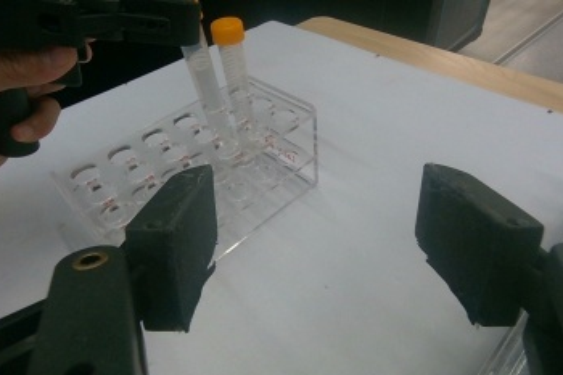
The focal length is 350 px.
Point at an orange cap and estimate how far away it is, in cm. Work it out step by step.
Pixel: (227, 26)
Endpoints: (211, 30), (243, 30)
Apparent size = 243 − 211 = 32 px
Physical size ≈ 2.0 cm
Distance = focal length × physical size ÷ apparent size = 350 × 2.0 ÷ 32 = 21.9 cm
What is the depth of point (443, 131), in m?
0.32
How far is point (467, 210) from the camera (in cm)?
8.0
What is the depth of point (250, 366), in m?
0.19
